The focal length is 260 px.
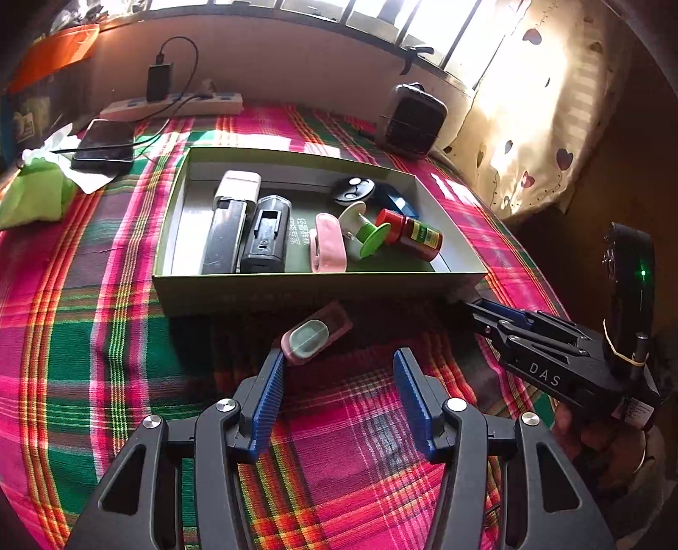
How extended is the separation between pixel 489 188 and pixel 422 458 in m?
0.67

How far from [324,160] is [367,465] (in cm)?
24.4

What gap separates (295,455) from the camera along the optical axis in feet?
0.35

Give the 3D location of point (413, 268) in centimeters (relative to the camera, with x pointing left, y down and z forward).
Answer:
(-6.6, -1.6, 22.1)

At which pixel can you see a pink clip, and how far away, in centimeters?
(326, 250), 16.3 centimeters

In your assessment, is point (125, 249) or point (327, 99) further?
point (327, 99)

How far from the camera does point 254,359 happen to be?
0.13m

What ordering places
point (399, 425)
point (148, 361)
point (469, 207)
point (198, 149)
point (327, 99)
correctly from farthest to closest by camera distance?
point (327, 99), point (469, 207), point (198, 149), point (399, 425), point (148, 361)

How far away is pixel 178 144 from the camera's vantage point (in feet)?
0.77

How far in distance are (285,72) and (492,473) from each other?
66.8cm

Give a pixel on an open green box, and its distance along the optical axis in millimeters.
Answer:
(297, 288), 135 millimeters

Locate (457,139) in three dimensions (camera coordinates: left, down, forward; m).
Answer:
(-0.323, -0.402, 0.571)

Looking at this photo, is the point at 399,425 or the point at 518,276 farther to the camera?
the point at 518,276

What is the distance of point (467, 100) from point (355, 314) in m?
0.73

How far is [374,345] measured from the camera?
0.16 m

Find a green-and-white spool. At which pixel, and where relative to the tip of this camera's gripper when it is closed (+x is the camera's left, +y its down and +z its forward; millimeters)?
(369, 235), offset (-22, -72, 52)

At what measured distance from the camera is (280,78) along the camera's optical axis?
1.313 feet

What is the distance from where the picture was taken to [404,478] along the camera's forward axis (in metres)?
0.11

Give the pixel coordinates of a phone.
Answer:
(108, 134)

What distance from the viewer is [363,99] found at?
0.49 meters

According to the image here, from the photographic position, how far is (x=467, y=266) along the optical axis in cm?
22.2
